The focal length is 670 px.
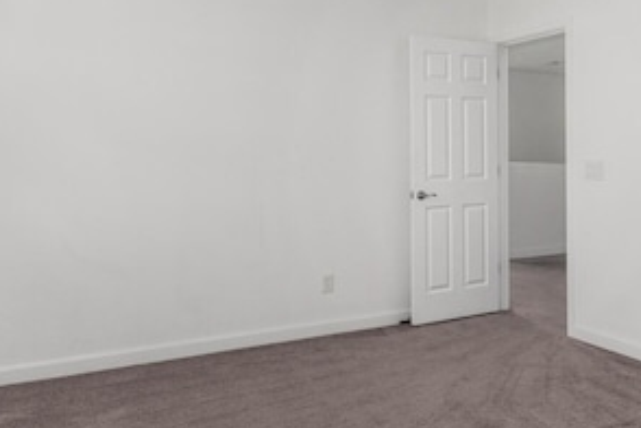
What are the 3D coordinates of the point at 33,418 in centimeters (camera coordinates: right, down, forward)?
(-131, 94, 348)

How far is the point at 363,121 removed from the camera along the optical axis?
4.75m

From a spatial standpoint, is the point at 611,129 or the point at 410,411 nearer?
the point at 410,411

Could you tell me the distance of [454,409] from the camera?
3285 mm

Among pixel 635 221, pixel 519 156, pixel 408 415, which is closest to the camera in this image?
pixel 408 415

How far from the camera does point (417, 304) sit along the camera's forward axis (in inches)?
192

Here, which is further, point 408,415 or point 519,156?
point 519,156

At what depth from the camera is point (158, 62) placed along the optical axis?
4.17 m

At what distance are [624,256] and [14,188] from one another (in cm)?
356

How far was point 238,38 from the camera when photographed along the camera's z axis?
4.36 metres

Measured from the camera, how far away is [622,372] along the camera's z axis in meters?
3.68

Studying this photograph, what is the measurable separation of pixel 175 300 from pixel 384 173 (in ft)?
5.40

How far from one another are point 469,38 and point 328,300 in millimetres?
2275

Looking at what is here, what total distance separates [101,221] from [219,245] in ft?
2.30

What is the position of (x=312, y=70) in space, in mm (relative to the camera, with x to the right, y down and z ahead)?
(-38, -983, 4572)

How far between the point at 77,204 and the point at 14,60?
852 millimetres

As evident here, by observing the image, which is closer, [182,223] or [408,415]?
[408,415]

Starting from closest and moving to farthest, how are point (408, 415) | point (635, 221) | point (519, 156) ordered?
point (408, 415), point (635, 221), point (519, 156)

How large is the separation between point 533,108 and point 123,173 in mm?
6319

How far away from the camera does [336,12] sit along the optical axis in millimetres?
4617

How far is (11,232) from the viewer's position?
3.94 metres

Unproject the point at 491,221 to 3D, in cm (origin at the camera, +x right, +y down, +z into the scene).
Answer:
(135, 6, 514)

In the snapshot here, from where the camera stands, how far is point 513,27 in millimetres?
4869
